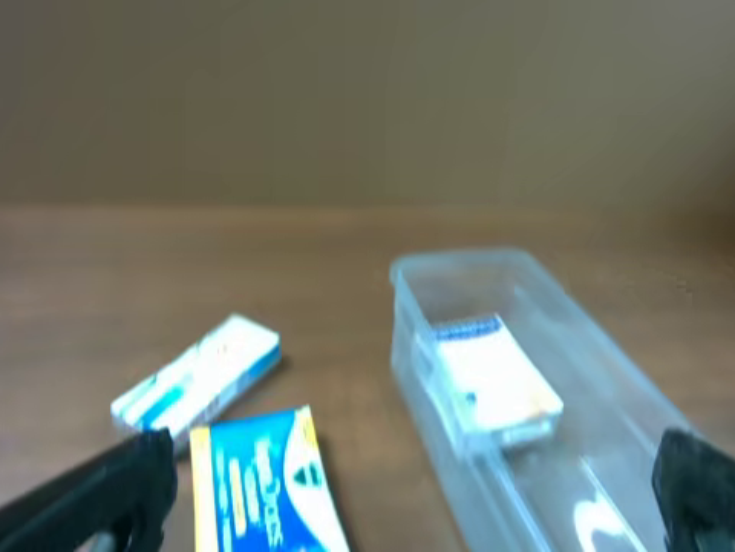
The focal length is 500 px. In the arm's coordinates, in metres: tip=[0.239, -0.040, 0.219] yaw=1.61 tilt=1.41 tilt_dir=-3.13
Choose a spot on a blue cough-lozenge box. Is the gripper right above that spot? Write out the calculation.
Blue cough-lozenge box: pixel (265, 505)
Going straight down, the gripper lands: below the image
Offset right in the image ≈ -0.058 m
Offset up in the image ≈ 0.100 m
Image right, in the arm's axes = (cos(yaw), sin(yaw)) = (cos(1.61), sin(1.61)) = (-0.039, 0.999)
Image up, in the arm's axes = (-sin(yaw), cos(yaw)) = (-0.999, -0.039)
Move = offset right · image right + offset up · image up = -0.058 · (-0.039, 0.999) + 0.100 · (-0.999, -0.039) = (-0.098, -0.062) m
Goal = tip + move = (0.239, -0.040) + (-0.098, -0.062) = (0.141, -0.102) m
Distance to move = √((-0.098)² + (-0.062)²) = 0.116 m
Lined up (within 0.02 m)? 0.116 ≥ 0.02, so no
